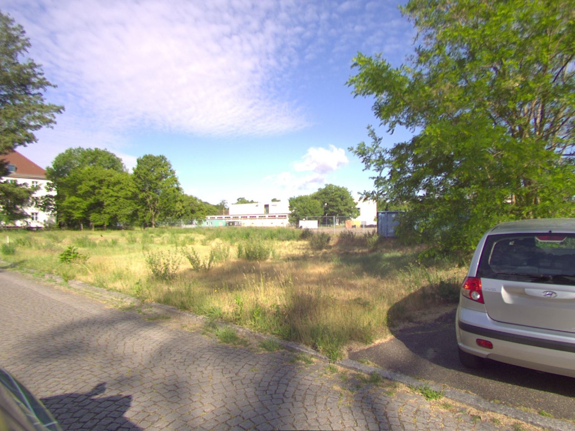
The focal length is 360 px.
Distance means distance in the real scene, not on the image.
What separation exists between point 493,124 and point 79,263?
11.4 metres

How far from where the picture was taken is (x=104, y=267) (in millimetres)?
10540

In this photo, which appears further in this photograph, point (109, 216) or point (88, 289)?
point (109, 216)

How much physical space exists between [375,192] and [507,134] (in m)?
3.20

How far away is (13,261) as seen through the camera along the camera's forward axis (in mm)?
14667

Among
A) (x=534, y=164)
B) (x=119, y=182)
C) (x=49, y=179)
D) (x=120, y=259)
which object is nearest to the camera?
(x=534, y=164)

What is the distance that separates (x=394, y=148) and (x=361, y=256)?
12.2 ft

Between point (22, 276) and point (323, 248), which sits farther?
point (323, 248)

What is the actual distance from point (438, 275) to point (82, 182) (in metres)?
68.2

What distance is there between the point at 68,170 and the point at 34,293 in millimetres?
78117

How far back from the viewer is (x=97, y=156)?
258 ft

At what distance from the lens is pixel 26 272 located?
1228 cm

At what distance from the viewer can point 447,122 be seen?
605 cm

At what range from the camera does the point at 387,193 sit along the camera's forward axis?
27.8 feet

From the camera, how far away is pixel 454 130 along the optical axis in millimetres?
5838

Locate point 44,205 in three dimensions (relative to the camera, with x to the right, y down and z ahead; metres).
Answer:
(-49.84, -1.89, 76.42)

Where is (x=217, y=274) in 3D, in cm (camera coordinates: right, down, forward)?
(-205, 170, 1064)

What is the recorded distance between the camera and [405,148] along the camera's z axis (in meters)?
11.6

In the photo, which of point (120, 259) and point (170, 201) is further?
point (170, 201)

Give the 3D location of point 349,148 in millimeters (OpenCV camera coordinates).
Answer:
(1802, -1876, 10266)

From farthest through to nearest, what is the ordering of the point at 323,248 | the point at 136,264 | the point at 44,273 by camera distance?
the point at 323,248 > the point at 136,264 > the point at 44,273

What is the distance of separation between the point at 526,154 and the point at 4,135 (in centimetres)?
6203

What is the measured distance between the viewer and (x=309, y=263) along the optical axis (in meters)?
11.5
